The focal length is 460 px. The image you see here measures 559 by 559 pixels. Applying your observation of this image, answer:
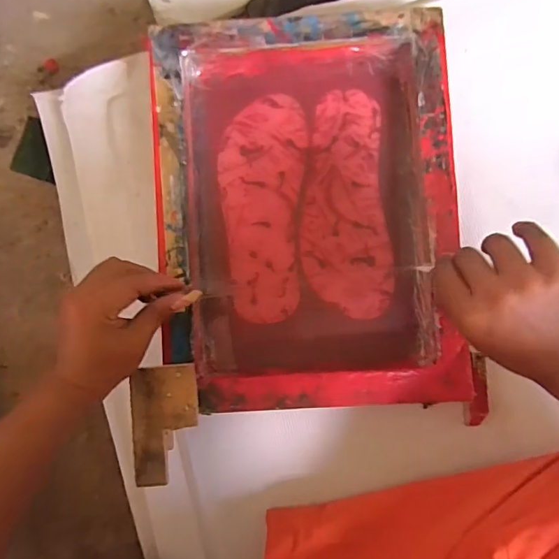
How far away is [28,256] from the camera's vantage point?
23.31 inches

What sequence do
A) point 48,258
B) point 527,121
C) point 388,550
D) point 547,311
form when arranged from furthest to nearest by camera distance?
point 48,258 → point 527,121 → point 388,550 → point 547,311

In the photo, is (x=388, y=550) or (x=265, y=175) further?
(x=265, y=175)

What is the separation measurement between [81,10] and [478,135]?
52.9cm

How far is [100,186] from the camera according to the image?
0.541 meters

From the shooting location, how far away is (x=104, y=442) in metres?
0.567

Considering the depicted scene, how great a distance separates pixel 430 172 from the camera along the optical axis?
46.7cm

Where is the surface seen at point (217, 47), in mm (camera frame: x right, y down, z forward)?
(-64, -242, 491)

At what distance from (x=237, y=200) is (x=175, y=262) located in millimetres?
98

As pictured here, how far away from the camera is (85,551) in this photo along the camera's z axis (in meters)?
0.546

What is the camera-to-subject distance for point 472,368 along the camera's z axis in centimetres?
45.0

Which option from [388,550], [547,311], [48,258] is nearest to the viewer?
[547,311]

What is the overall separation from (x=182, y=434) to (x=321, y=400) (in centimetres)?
16.8

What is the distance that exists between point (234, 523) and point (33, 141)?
0.533 meters

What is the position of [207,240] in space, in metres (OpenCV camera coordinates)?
(-0.079, -0.042, 0.514)

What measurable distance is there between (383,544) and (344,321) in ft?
0.715

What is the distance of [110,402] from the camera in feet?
1.736

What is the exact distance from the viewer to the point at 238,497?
494 millimetres

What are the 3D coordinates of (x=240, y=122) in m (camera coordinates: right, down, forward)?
(-0.043, -0.174, 0.519)

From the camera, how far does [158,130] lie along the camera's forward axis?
1.605 ft

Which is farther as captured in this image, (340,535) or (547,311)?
(340,535)

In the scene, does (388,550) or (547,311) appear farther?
(388,550)

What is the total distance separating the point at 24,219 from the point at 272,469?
1.435ft
